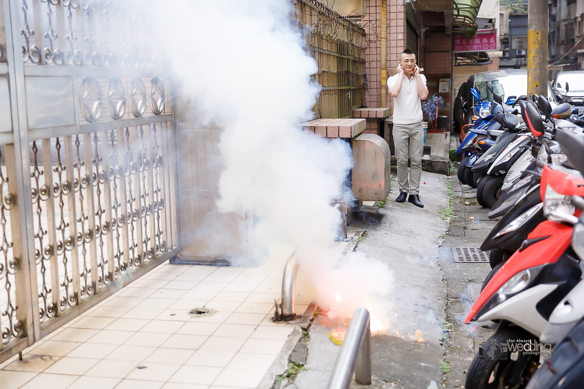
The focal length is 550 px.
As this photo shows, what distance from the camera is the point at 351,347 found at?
8.01ft

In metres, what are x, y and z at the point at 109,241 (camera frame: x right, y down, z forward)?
(-1.46, 0.38, 4.39)

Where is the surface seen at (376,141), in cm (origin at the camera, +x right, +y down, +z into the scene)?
(104, -65, 678)

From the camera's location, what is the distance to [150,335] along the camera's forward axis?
3.96 m

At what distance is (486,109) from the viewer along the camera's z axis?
10328mm

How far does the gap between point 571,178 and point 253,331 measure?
2446 millimetres

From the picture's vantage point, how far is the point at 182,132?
17.9 feet

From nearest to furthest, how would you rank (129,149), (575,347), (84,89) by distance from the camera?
1. (575,347)
2. (84,89)
3. (129,149)

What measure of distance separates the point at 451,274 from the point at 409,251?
0.73 m

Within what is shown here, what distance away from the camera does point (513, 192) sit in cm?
393

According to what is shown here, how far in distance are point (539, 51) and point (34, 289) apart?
319 inches

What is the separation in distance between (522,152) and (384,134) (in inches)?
159

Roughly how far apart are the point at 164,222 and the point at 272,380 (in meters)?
2.56

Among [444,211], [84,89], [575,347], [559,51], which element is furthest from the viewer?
[559,51]

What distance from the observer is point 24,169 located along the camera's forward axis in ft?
11.2

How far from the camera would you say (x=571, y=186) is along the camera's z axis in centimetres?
237

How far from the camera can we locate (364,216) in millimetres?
7281

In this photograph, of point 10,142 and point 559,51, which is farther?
point 559,51

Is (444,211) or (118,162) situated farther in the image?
(444,211)

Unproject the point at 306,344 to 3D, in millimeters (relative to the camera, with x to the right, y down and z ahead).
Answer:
(98, 1033, 3758)

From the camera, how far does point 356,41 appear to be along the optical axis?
384 inches

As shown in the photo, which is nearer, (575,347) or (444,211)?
(575,347)

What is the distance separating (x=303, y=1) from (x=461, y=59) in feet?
84.2
